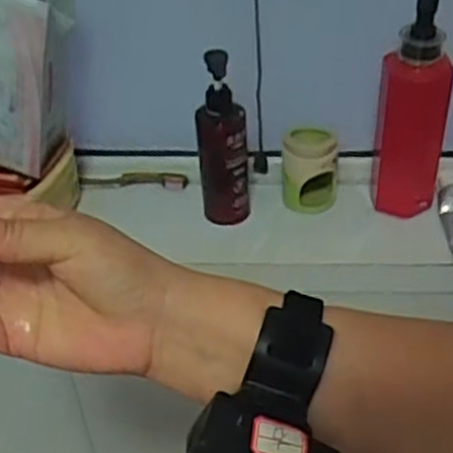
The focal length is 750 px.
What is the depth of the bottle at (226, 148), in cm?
75.8
